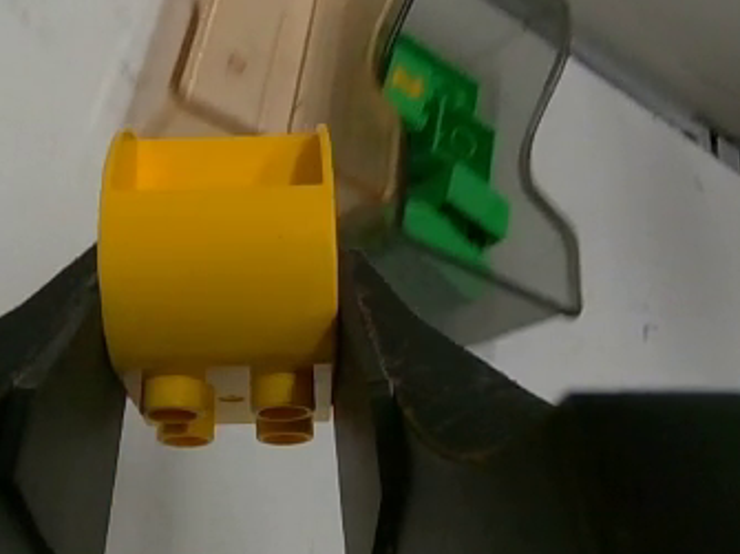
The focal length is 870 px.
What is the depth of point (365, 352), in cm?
9.6
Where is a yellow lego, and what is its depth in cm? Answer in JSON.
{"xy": [217, 270], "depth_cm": 11.5}
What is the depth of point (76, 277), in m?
0.125
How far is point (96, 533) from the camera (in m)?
0.115
